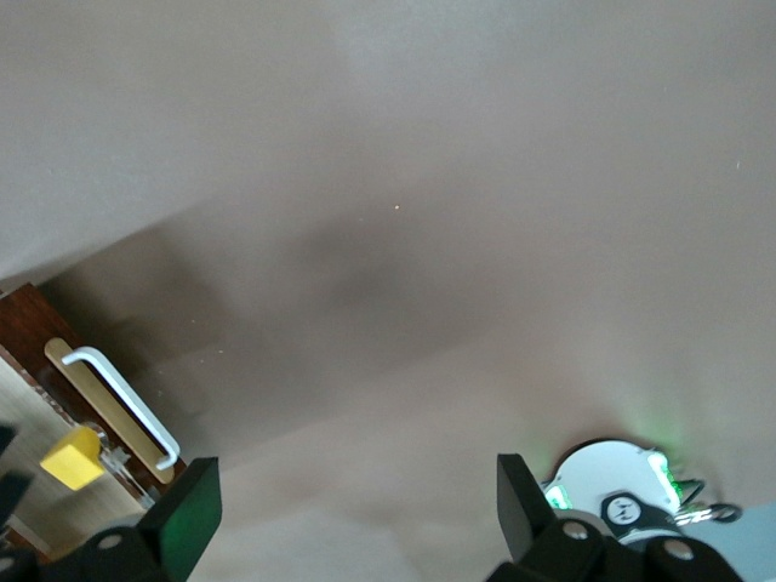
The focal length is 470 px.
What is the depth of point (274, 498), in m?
0.769
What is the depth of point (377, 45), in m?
0.479
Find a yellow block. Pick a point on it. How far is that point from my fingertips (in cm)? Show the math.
Where the fingertips would meet: at (359, 463), depth ≈ 16.4 cm
Yellow block: at (73, 458), depth ≈ 50.4 cm
Forward = object depth - fingertip depth = 50.4 - 16.4 = 34.0 cm
Right of the fingertips ≈ -33.4 cm
Down from the fingertips ≈ 12.1 cm
Distance = sqrt(forward^2 + right^2 + down^2) = sqrt(34.0^2 + (-33.4)^2 + 12.1^2) = 49.2 cm
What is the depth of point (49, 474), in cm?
57.4
